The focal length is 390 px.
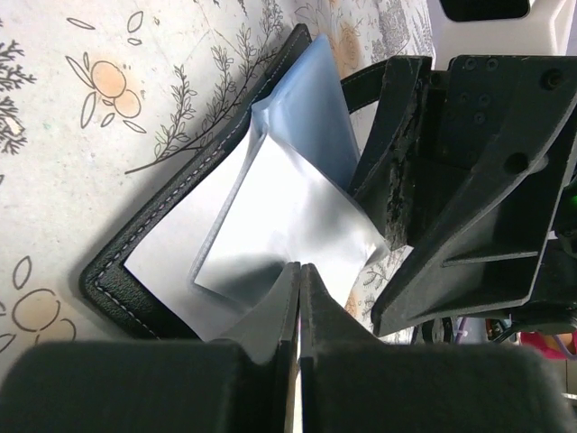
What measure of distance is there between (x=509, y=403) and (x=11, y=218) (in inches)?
3.77

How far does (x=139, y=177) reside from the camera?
0.113 meters

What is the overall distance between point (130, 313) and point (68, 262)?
0.020 metres

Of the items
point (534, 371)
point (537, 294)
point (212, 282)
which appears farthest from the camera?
point (537, 294)

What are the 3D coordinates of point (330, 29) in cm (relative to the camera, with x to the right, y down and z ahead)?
(2.6, -11.3, 23.3)

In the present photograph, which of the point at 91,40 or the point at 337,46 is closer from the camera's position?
the point at 91,40

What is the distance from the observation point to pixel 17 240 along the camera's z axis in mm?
85

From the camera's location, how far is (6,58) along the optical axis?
8.6 cm

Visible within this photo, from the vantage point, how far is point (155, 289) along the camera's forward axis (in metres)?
0.108

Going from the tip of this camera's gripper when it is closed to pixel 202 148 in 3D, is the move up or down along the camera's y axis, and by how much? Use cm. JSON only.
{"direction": "up", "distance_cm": 4.4}

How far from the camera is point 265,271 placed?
0.140m

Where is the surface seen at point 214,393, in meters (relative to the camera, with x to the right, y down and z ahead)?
(-0.006, 0.014, 0.031)

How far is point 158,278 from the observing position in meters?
0.109

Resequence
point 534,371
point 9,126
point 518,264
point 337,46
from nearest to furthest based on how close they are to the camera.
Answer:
point 534,371 → point 9,126 → point 518,264 → point 337,46

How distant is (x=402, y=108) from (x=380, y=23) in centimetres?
17.9

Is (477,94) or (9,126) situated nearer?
(9,126)

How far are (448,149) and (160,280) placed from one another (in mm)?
147

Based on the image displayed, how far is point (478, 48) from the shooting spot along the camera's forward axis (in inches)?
7.61

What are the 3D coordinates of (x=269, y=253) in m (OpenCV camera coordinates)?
(-0.007, 0.014, 0.141)

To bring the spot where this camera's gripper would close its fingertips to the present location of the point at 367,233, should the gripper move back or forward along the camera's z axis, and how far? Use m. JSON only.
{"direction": "forward", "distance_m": 0.026}

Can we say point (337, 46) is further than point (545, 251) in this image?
No

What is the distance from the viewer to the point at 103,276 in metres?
0.096

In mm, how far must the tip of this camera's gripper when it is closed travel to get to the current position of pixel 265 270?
16

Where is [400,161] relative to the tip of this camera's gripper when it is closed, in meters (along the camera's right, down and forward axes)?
(0.050, -0.047, 0.037)

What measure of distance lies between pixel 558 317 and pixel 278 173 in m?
0.344

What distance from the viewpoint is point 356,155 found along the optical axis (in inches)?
8.40

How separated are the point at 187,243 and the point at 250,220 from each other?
0.081 feet
